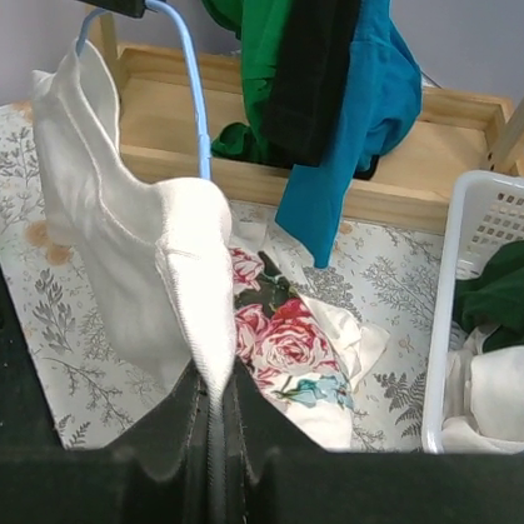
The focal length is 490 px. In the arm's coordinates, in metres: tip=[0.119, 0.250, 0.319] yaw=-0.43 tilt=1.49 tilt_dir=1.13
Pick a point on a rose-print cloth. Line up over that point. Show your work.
Rose-print cloth: pixel (279, 342)
Going straight down, the gripper lands at: (218, 366)
Offset right in the picture ≈ 0.061 m
Offset up in the picture ≈ 0.148 m
Picture right, in the arm's axes = (cos(yaw), sin(yaw)) = (cos(-0.43), sin(-0.43)) = (0.909, -0.417)
Picture up, in the arm's axes = (-sin(yaw), cos(yaw)) = (0.417, 0.909)
Move = offset right × picture right + offset up × picture up = 0.061 × (0.909, -0.417) + 0.148 × (0.417, 0.909) = (0.117, 0.109) m
Target = tip + move = (0.119, 0.250) + (0.117, 0.109) = (0.236, 0.359) m
Length of the move = √(0.117² + 0.109²) = 0.160 m
Lined up already (within 0.02 m)? 0.160 ≥ 0.02, so no
